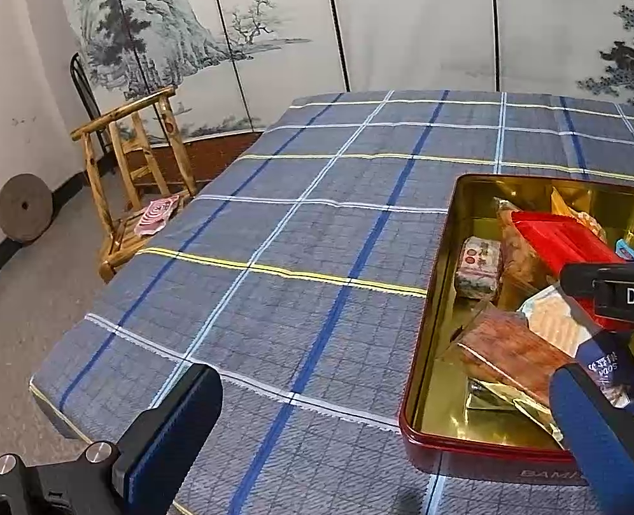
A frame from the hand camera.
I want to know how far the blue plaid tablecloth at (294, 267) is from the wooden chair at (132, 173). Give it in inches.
44.3 in
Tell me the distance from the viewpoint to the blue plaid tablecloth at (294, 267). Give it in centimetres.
34.9 cm
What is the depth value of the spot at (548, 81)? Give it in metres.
0.923 m
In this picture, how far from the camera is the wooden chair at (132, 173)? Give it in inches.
48.5 in
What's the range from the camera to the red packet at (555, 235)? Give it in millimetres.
200 mm
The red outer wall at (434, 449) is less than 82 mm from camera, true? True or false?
false
